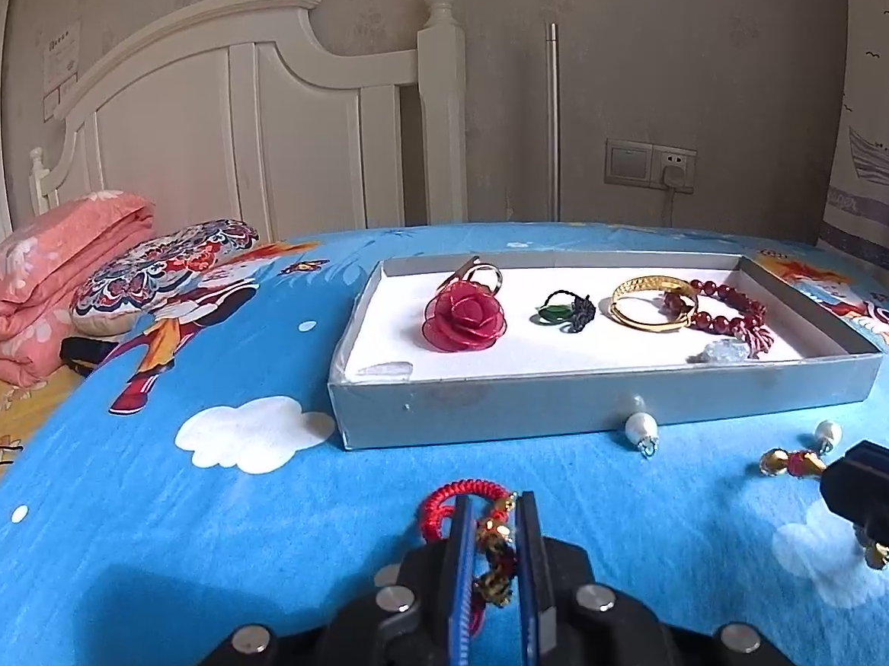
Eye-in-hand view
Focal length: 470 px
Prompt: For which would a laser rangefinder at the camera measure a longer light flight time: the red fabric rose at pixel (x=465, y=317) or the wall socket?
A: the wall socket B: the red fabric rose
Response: A

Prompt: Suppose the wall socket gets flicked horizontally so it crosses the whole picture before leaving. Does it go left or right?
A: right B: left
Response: B

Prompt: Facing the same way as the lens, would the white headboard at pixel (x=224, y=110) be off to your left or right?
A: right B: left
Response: B

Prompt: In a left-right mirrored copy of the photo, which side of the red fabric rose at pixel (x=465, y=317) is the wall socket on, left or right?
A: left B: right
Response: A

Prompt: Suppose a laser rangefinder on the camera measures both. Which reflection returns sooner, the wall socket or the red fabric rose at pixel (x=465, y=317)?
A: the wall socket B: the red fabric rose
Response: B

